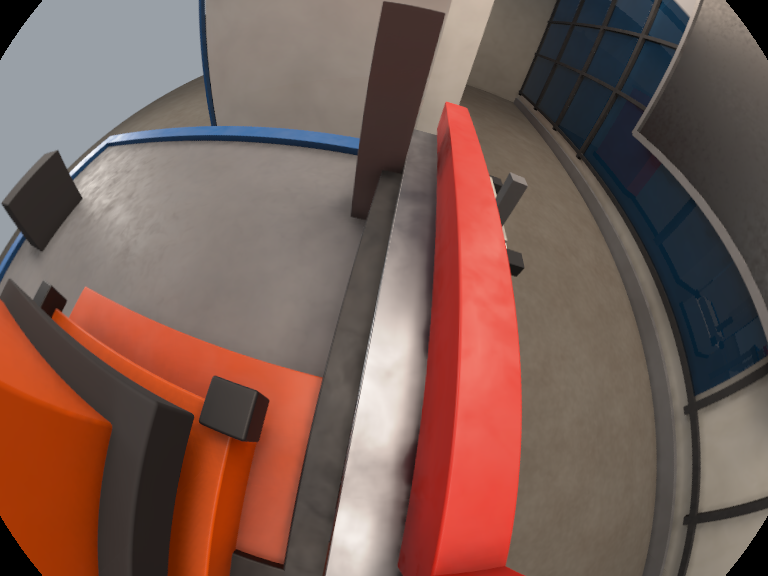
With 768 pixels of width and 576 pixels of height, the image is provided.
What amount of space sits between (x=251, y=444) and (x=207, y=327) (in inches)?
8.50

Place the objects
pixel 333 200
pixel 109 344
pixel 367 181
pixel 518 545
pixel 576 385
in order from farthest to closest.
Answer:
pixel 576 385
pixel 518 545
pixel 333 200
pixel 367 181
pixel 109 344

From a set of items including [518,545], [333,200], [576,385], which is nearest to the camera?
[333,200]

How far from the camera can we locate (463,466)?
0.361ft

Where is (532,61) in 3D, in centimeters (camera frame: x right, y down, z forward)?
(354.2, -540.3, 409.4)

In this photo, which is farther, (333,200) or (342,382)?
(333,200)

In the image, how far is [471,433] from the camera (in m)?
0.120

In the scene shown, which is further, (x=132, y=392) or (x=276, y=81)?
(x=276, y=81)

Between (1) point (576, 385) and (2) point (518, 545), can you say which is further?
(1) point (576, 385)

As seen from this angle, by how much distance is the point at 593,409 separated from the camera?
1.224m

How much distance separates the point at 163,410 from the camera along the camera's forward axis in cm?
7.4

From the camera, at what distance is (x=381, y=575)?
11.3cm

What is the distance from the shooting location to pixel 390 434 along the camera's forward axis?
17.8 cm

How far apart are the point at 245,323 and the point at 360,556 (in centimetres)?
29.9

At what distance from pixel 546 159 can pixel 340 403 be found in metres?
4.377

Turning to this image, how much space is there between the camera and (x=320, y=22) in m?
0.660

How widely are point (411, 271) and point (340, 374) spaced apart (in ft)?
0.393

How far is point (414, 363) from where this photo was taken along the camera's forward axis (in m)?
0.212

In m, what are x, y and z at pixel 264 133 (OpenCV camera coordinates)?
(-0.305, -0.395, 0.563)

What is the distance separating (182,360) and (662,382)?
278.5 cm

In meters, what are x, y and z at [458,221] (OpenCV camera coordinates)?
(0.060, -0.054, 0.207)

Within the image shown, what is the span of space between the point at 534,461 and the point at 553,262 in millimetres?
1501

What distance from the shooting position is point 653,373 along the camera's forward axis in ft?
4.528
